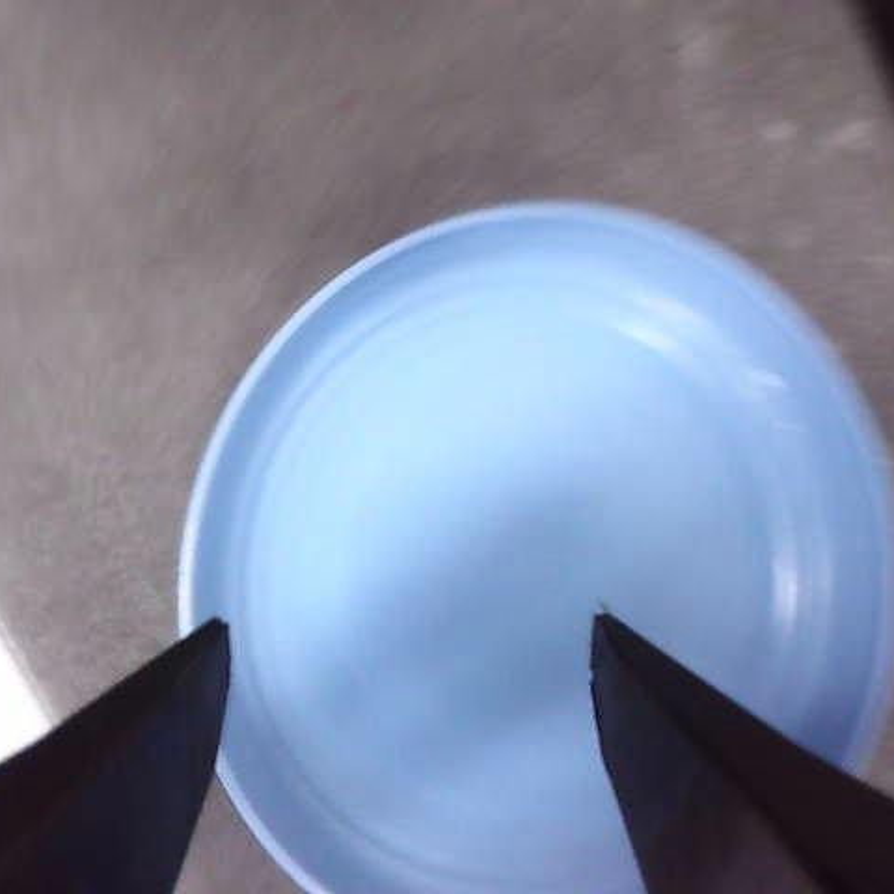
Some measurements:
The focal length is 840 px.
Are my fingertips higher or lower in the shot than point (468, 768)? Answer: Higher.
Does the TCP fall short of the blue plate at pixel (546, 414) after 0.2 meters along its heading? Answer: No.
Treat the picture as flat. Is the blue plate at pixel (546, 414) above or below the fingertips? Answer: Above.
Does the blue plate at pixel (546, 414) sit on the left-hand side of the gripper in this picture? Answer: No.
